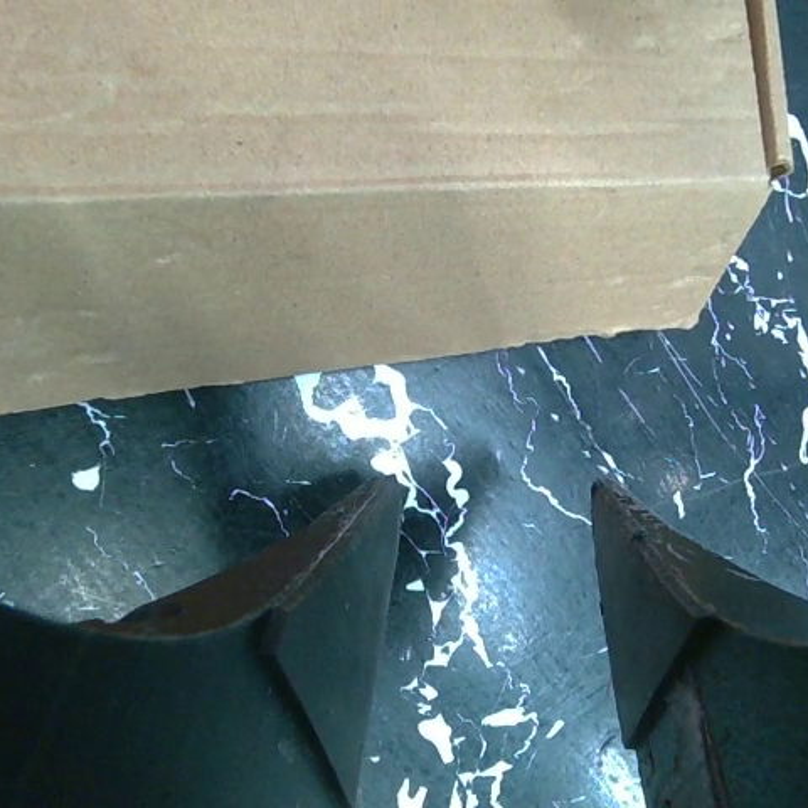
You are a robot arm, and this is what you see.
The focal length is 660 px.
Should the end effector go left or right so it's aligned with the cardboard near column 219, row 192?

The cardboard? left.

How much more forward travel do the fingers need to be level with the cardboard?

19 mm more.

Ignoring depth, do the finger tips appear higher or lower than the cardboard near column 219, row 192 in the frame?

The finger tips are lower in the frame.

